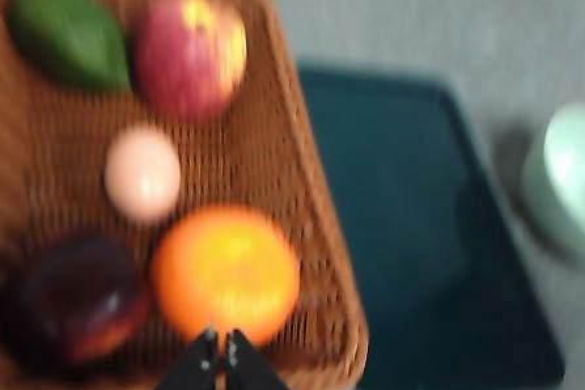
The breadth of the egg is about 0.041 m.
From the green fruit near (67,32) to the orange fruit near (227,272) it is 0.170 m.
For the apple versus the dark red fruit near (70,301), the deeper object is the apple.
Going straight from the apple near (189,53) to the dark red fruit near (70,301) covers 0.163 m.
